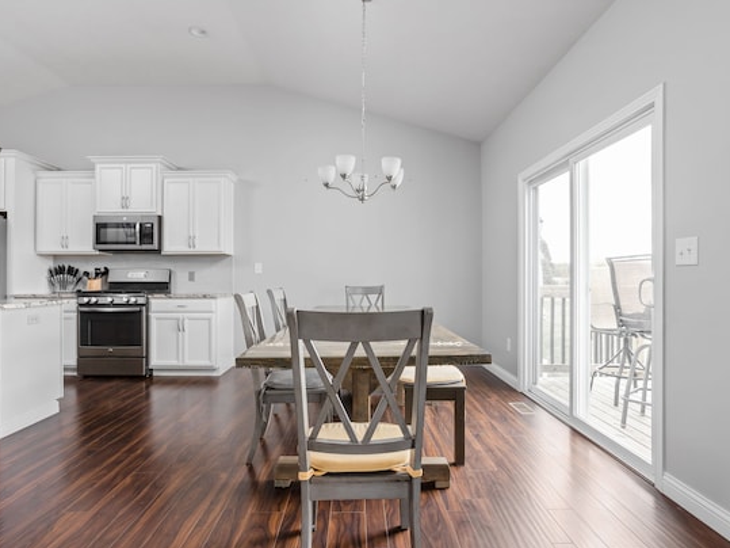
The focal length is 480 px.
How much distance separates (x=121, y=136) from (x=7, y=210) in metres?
1.43

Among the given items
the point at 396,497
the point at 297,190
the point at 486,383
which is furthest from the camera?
the point at 297,190

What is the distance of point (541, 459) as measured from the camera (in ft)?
8.81

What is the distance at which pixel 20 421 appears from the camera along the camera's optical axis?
319cm

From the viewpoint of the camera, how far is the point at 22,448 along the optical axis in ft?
9.30

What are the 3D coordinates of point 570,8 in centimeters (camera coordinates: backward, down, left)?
(-285, -156, -121)

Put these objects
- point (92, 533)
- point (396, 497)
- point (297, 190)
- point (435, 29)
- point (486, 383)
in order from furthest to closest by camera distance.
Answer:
point (297, 190)
point (486, 383)
point (435, 29)
point (92, 533)
point (396, 497)

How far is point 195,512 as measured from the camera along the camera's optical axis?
2.07m

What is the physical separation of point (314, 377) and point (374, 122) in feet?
11.9

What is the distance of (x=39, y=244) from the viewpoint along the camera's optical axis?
5107mm

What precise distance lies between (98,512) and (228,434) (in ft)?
3.55

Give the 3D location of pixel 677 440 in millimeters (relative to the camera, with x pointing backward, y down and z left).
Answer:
(-2181, 751, -1416)

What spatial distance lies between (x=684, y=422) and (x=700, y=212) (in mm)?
920

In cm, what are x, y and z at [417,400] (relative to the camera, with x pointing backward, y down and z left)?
(-151, 40, -17)

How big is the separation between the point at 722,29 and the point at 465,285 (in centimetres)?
385

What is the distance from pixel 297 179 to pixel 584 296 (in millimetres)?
3407

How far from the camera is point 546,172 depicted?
12.7 feet

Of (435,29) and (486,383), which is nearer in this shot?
(435,29)

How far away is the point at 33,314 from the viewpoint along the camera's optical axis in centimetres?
337

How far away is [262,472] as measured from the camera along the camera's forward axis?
2.49 m

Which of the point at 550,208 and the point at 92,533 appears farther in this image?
the point at 550,208

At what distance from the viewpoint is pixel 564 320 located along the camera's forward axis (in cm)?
407

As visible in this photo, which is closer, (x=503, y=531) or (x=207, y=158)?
(x=503, y=531)
